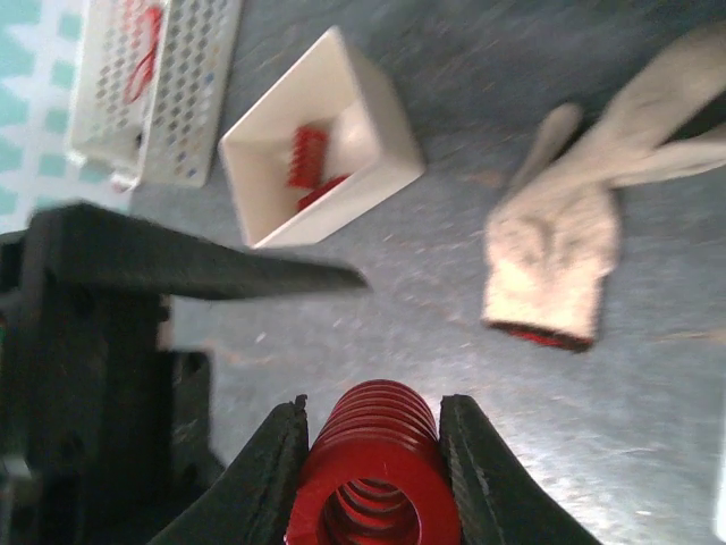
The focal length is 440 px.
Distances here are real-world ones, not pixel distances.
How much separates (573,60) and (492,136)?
0.214ft

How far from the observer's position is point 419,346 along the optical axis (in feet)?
1.121

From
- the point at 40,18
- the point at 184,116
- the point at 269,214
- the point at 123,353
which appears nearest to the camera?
the point at 123,353

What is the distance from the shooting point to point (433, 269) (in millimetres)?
335

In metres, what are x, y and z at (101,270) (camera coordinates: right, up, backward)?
(-0.068, 0.000, -0.115)

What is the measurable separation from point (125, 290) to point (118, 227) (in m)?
0.017

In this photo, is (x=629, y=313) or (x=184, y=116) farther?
(x=184, y=116)

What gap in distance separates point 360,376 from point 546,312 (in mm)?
167

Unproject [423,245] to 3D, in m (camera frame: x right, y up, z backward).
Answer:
(0.049, 0.019, -0.340)

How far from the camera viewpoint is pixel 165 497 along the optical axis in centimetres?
15.1

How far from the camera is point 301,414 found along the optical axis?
8.6cm

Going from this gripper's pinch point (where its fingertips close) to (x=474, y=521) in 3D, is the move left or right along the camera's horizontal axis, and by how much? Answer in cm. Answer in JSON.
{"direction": "right", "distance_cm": 1.7}

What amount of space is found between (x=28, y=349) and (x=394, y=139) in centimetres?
25.0

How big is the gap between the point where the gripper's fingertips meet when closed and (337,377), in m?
0.302

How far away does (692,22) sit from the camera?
23.8 cm

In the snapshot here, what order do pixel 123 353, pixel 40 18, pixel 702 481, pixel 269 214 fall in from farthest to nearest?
pixel 40 18 → pixel 269 214 → pixel 702 481 → pixel 123 353

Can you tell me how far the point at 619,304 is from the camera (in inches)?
10.18

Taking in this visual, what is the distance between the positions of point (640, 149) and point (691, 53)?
4.8 cm

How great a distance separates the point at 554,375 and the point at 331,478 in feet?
0.786

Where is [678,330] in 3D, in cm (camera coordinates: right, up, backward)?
(17.7, -3.3, -24.1)

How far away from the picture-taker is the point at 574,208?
24.6 cm

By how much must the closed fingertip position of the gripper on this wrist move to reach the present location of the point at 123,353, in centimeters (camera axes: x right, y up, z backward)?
(-7.5, 0.7, -4.1)

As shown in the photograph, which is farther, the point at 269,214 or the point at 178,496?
the point at 269,214

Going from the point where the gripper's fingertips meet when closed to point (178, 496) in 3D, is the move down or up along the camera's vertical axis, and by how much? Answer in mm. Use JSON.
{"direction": "down", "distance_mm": 47}

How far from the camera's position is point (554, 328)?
273 mm

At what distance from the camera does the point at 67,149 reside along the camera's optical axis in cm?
55.4

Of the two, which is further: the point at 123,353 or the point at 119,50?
the point at 119,50
